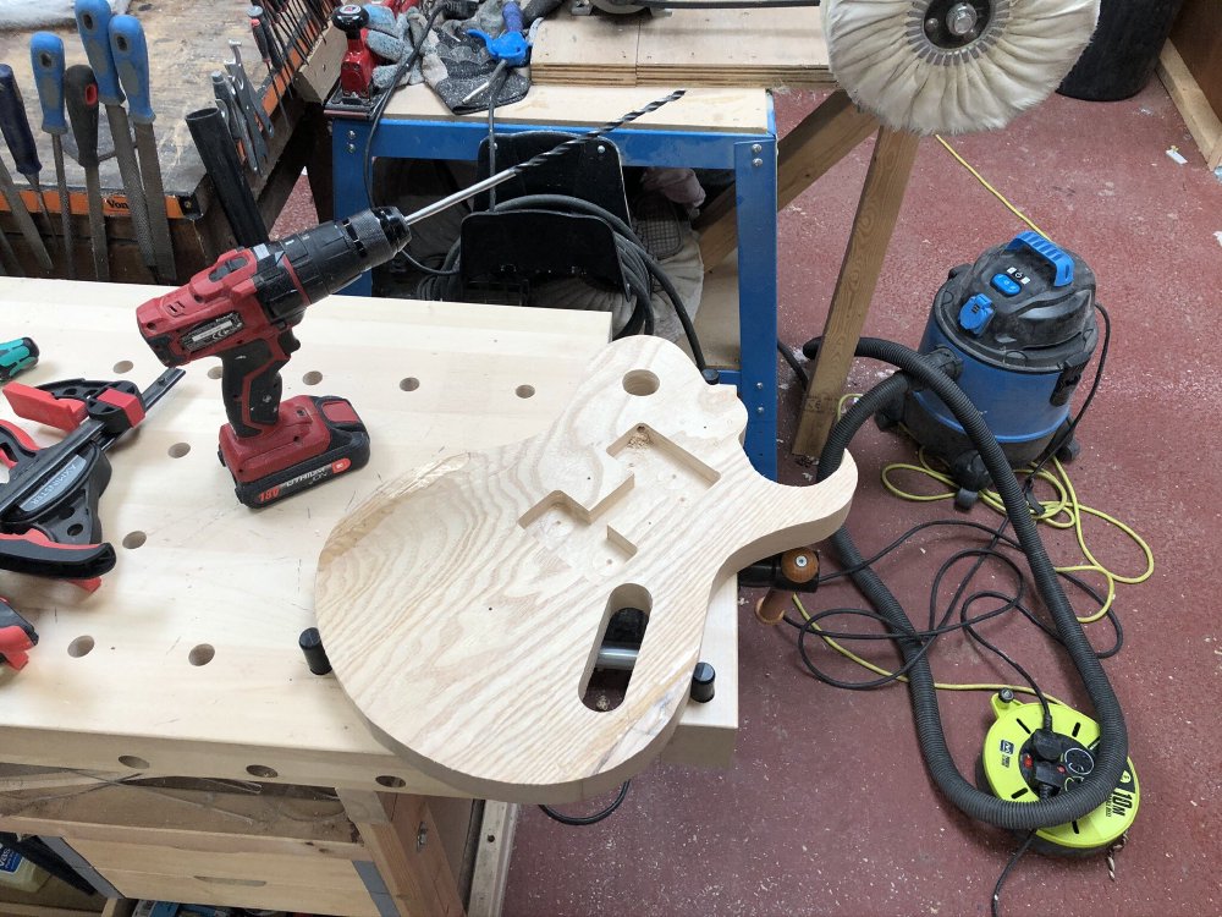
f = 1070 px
Before I go further, how long is the blue shop vacuum at (1007, 357)? Answer: 0.41 m
Could you figure out which of the blue shop vacuum at (1007, 357) and the red cordless drill at (268, 341) is farther away? Answer: the blue shop vacuum
In this picture, how far from the camera is the vacuum hose at (1045, 587)? Answer: 1.51 m
